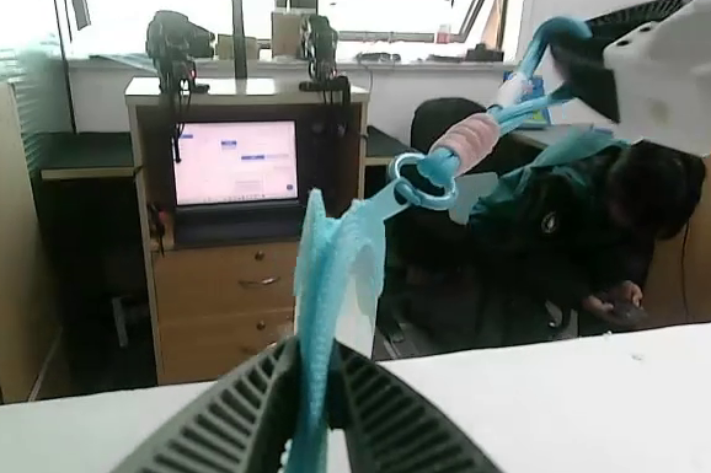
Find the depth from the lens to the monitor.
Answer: Around 1.5 m
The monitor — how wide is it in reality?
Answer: Around 0.2 m
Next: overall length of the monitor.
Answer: Around 0.3 m
